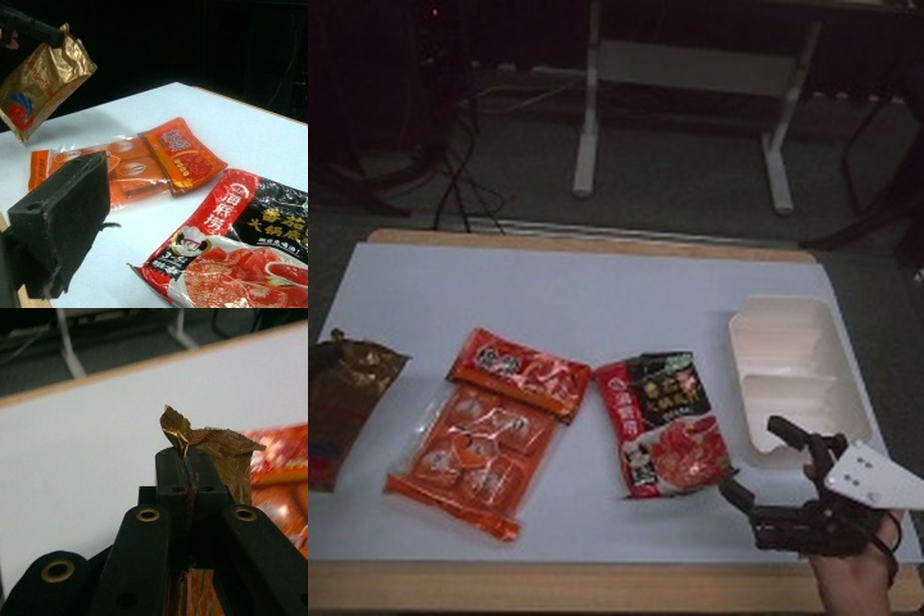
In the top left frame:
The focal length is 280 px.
the shiny gold foil packet near (41, 81) aperture needed (cm): 9.0
straight-line distance the shiny gold foil packet near (41, 81) to the red-black soup pouch near (245, 250) (cm): 39.3
distance camera to the shiny gold foil packet near (41, 81) (cm): 43.5
